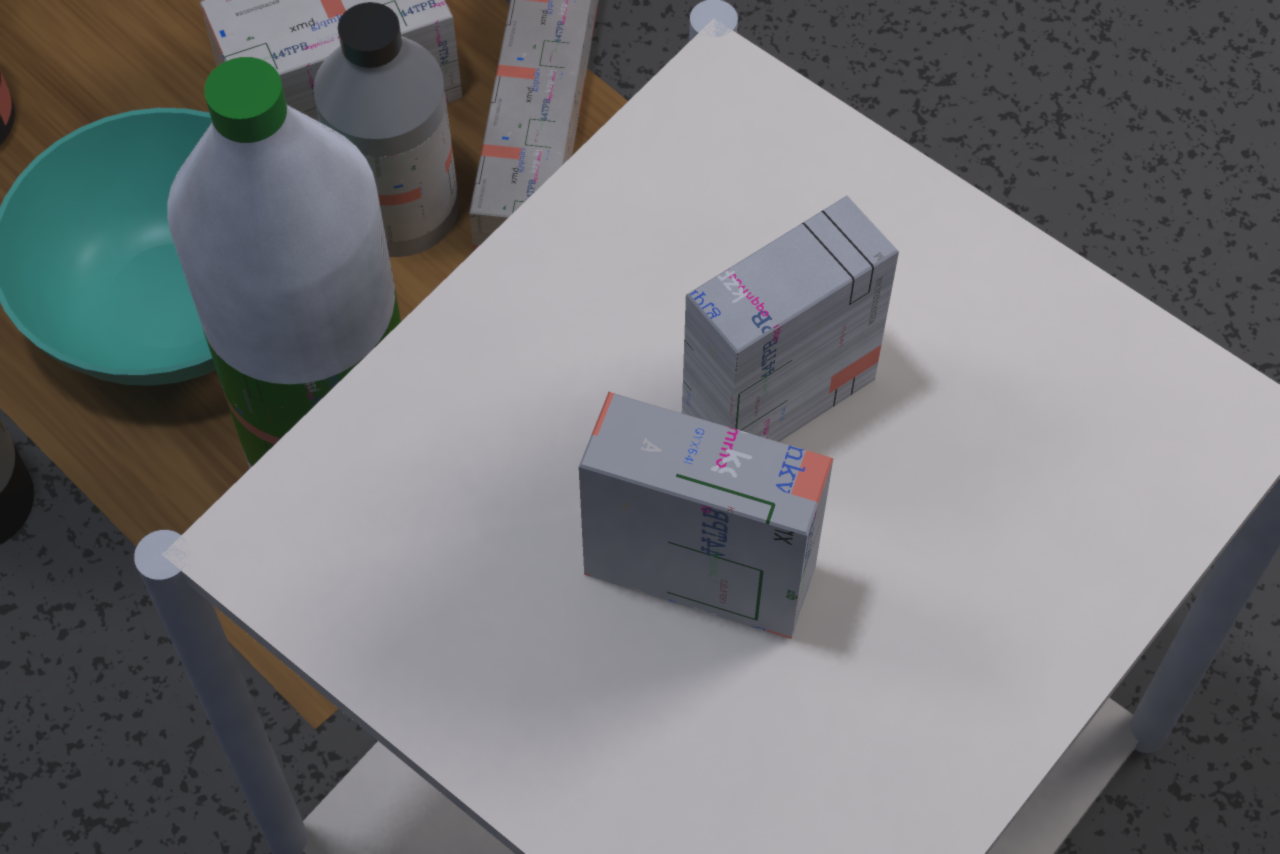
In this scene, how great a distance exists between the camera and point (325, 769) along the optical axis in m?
1.056

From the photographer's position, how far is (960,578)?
75.4 centimetres

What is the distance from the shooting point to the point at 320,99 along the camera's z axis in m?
1.106

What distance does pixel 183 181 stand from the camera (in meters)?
0.913

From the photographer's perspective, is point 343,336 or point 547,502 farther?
point 343,336

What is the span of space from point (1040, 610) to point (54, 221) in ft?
2.083

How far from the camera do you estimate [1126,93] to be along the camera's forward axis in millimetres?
1247

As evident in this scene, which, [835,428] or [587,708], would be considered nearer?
[587,708]

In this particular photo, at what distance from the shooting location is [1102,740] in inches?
41.40

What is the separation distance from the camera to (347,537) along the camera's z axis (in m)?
0.761

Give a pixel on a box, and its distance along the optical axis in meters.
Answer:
[701, 513], 0.683 meters

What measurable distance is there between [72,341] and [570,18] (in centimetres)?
32.3

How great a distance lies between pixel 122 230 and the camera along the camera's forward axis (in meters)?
1.191

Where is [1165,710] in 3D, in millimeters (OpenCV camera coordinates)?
(240, 129, 1012)

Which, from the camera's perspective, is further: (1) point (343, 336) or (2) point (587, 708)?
(1) point (343, 336)

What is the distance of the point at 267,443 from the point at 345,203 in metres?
0.169

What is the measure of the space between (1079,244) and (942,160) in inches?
3.53

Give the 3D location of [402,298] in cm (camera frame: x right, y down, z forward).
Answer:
(-12.7, -6.8, 118.1)
